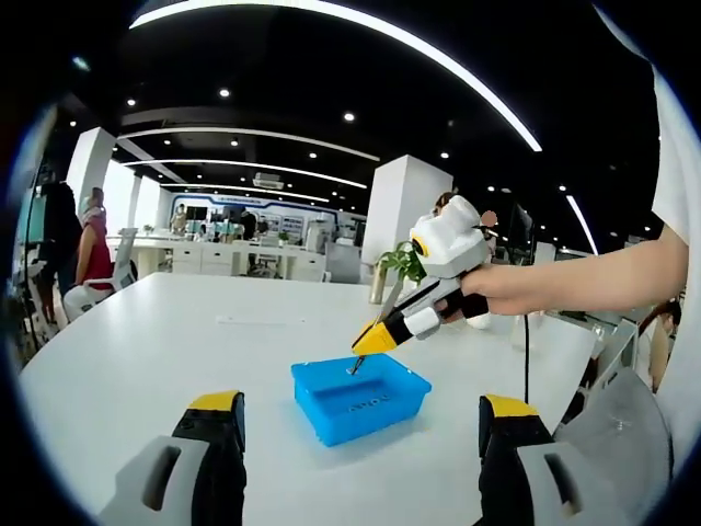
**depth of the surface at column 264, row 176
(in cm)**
445.7 cm

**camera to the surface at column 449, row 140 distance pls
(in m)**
2.456 m

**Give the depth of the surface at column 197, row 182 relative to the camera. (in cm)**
422.5 cm

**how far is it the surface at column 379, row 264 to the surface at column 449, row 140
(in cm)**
259.7 cm

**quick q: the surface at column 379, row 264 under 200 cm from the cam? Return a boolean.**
true

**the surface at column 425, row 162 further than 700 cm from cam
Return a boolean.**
false

